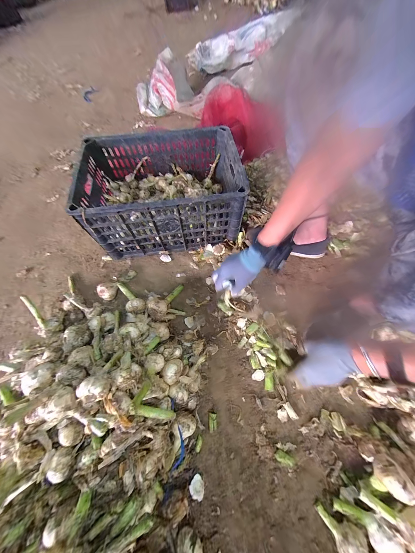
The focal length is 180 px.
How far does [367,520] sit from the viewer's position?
32.5 cm

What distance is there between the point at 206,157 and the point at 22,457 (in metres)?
0.84

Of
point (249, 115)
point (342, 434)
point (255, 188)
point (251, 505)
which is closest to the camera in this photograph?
point (251, 505)

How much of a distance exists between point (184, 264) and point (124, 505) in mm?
520

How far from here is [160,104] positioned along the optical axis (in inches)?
40.74

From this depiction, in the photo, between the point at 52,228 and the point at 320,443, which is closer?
the point at 320,443

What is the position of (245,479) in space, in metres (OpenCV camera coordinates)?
(0.081, 0.437, 0.384)

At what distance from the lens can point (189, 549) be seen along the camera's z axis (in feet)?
1.02

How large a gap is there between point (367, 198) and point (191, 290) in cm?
66.2

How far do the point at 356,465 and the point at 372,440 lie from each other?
69mm

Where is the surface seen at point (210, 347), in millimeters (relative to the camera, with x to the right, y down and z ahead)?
(9, 193, 487)

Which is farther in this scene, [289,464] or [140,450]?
[289,464]

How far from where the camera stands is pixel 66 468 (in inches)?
11.84

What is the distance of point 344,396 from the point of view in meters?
0.43

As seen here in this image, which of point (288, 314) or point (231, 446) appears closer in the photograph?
point (231, 446)

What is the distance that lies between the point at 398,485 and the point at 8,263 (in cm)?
114.9

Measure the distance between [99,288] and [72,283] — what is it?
132 mm

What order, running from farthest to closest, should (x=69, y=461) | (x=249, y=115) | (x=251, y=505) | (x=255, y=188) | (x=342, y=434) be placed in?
(x=249, y=115)
(x=255, y=188)
(x=342, y=434)
(x=251, y=505)
(x=69, y=461)

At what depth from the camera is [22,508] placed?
0.29m

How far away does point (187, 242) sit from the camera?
602mm

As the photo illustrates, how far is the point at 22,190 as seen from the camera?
787 mm

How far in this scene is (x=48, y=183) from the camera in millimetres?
816

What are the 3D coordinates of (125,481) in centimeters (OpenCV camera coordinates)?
(-13.9, 34.8, 30.3)
